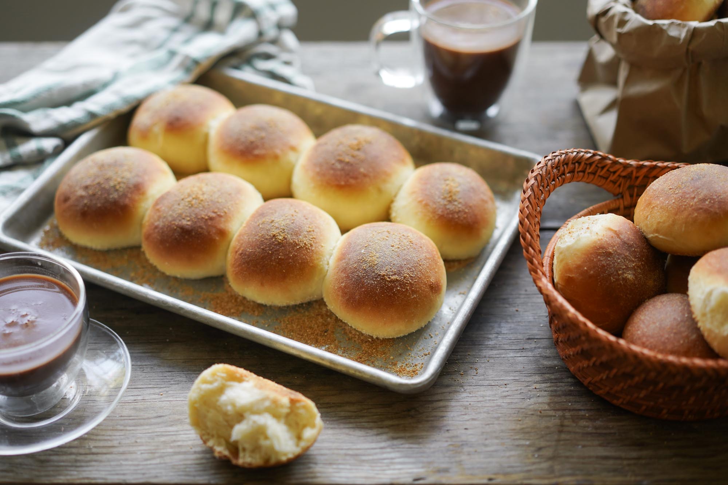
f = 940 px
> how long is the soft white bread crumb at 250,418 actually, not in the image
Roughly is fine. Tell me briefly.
Estimated 7 cm.
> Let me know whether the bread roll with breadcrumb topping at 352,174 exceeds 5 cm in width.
yes
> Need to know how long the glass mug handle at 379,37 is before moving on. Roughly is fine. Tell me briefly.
I'd say 6 cm.
